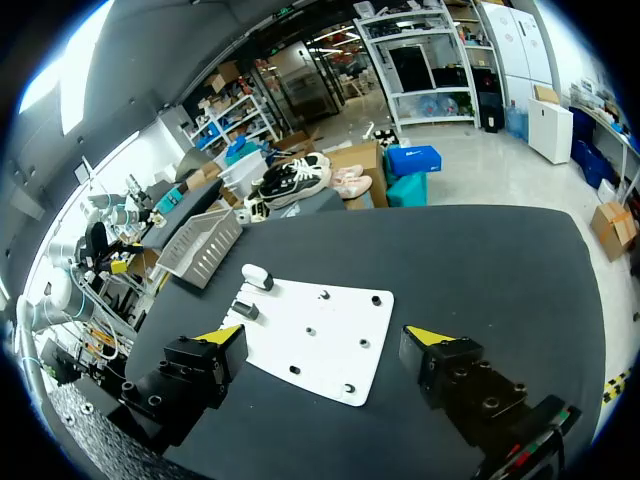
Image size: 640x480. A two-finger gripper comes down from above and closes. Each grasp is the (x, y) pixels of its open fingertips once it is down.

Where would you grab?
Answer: [[243, 330], [256, 296]]

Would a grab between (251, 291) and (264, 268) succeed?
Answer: Yes

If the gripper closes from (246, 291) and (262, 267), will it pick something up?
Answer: Yes

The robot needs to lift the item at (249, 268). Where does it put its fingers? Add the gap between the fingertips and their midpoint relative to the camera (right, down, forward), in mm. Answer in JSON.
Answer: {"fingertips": [[254, 295], [270, 266]], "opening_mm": 64, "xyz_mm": [-113, 54, 369]}

